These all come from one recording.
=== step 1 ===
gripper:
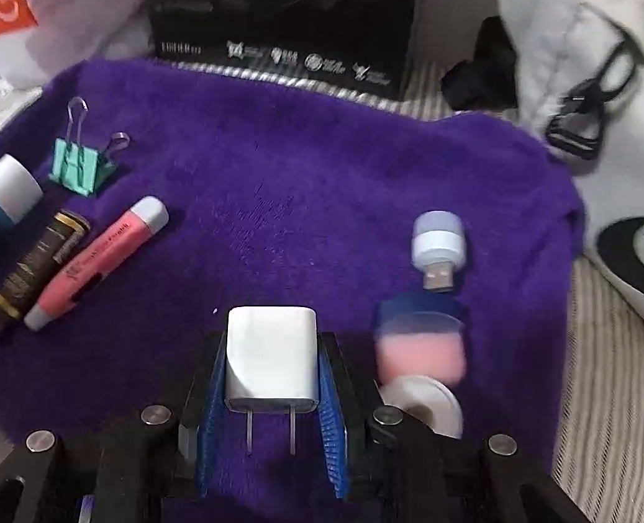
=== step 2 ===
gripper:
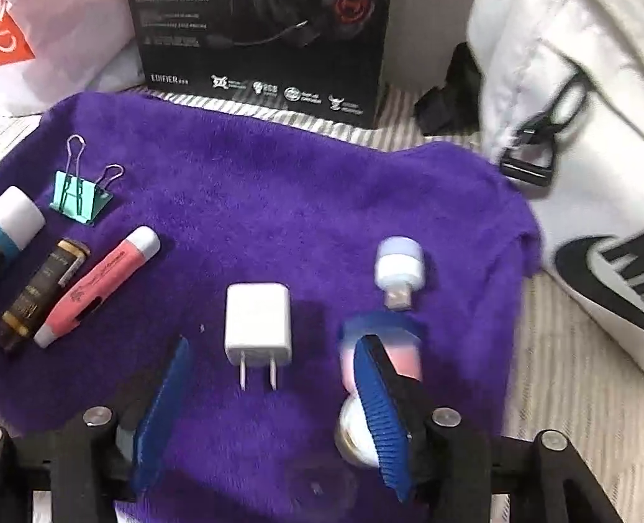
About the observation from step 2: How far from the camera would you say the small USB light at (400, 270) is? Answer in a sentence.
The camera sees the small USB light at (400, 270) at a depth of 18.1cm.

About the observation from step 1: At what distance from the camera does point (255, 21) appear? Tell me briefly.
The camera sees point (255, 21) at a depth of 23.2cm.

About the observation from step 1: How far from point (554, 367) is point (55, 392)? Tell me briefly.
The 3D distance between point (55, 392) and point (554, 367) comes to 20.1cm.

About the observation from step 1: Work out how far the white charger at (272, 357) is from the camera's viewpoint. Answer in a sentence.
Seen from the camera, the white charger at (272, 357) lies at a depth of 10.6cm.

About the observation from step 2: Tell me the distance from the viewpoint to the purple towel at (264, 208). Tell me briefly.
The camera depth at the purple towel at (264, 208) is 22.2cm.

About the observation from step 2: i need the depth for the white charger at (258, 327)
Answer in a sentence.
The white charger at (258, 327) lies at roughly 15.4cm from the camera.

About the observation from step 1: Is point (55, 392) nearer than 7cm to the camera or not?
No

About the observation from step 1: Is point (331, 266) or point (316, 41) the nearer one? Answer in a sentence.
Weighing point (331, 266) against point (316, 41) for camera distance, the nearer is point (331, 266).

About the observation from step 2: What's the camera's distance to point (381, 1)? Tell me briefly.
Point (381, 1) appears at a camera distance of 19.9cm.

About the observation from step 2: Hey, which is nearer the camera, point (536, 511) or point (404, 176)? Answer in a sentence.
From the camera's viewpoint, the closer of point (536, 511) and point (404, 176) is point (536, 511).

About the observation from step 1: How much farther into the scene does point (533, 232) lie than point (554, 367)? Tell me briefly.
Relative to point (554, 367), point (533, 232) is further back by 4.1cm.

